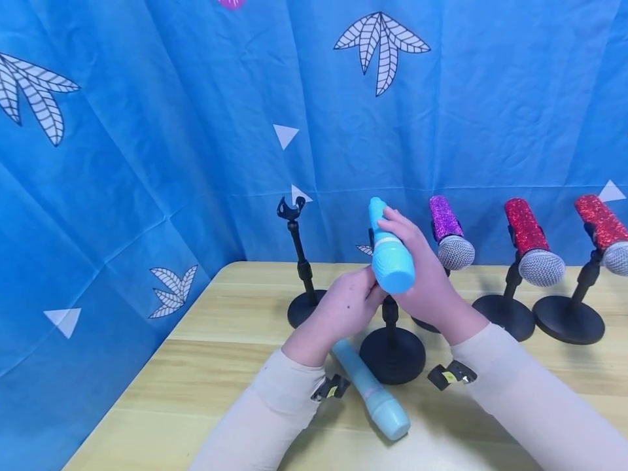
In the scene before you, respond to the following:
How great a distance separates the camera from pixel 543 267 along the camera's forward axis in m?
0.345

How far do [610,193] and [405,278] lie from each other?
1.717ft

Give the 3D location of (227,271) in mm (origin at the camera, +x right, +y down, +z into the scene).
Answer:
(-220, 103, 844)

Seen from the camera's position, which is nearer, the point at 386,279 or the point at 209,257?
the point at 386,279

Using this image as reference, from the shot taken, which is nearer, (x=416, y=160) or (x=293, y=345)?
(x=293, y=345)

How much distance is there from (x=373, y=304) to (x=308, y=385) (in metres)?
0.130

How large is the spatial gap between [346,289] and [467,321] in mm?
151

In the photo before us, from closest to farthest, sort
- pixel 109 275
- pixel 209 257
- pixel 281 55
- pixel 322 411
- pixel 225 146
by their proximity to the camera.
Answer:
pixel 322 411, pixel 281 55, pixel 109 275, pixel 225 146, pixel 209 257

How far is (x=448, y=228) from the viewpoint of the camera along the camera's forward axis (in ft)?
1.506

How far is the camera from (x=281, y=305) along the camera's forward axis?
27.80 inches

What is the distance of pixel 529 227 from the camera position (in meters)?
0.407

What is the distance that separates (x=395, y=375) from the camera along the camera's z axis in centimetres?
48.1

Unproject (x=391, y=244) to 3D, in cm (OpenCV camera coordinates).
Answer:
(8.8, 1.1, 34.0)

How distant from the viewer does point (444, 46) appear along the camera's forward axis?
45.7 cm

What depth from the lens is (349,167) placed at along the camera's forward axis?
2.024 ft

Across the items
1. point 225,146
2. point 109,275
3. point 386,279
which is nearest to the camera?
point 386,279

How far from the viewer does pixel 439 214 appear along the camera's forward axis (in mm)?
491

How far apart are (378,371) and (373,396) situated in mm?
62

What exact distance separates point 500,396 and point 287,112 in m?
0.584

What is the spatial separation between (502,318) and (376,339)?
24.6cm

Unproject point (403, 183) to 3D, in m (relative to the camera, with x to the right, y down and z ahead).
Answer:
(0.183, -0.119, 0.614)

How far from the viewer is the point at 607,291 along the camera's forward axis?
54.4 cm
